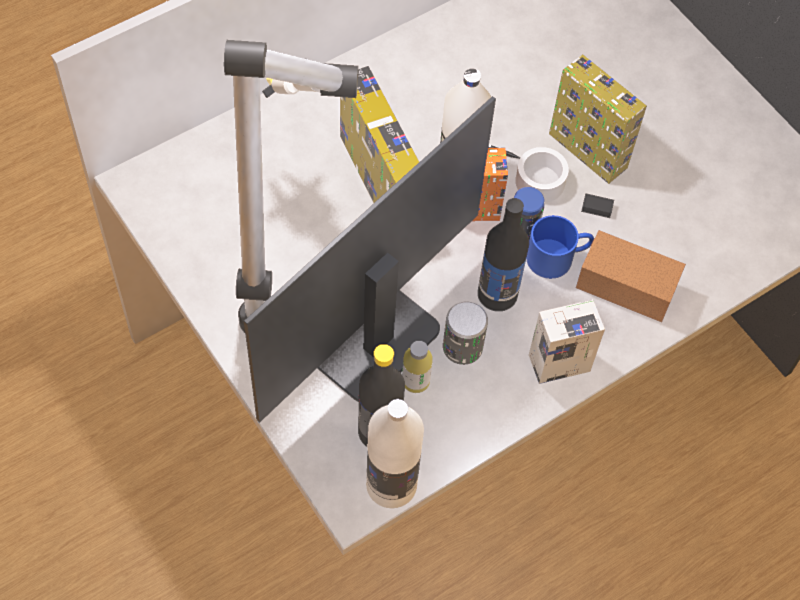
Q1. Depth of the box near column 374, row 137 from the viewer?
A1. Approximately 2.54 m.

Q2. The spot at pixel column 647, row 134 — depth?
A2. Approximately 2.81 m.

Q3. So how far away from us is the bottle near column 394, row 454 in this picture?
A3. Approximately 2.20 m.

Q4. At what distance from the camera does the block near column 597, row 205 appear?
A4. Approximately 2.70 m.

